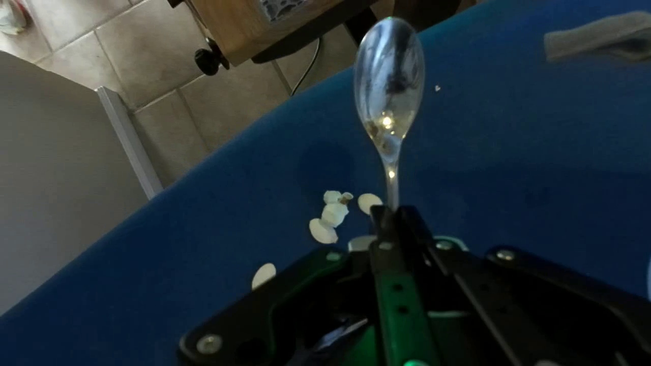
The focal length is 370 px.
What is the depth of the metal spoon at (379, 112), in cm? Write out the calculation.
True size ≈ 2.7 cm
Endpoints: (358, 112), (415, 114)
Size in pixels = √((415 - 358)² + (114 - 112)²) = 57 px
Depth = focal length · true size / size in pixels = 370 · 2.7 / 57 = 17.5 cm
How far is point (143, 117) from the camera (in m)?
1.196
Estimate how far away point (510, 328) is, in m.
0.081
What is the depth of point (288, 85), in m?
1.160
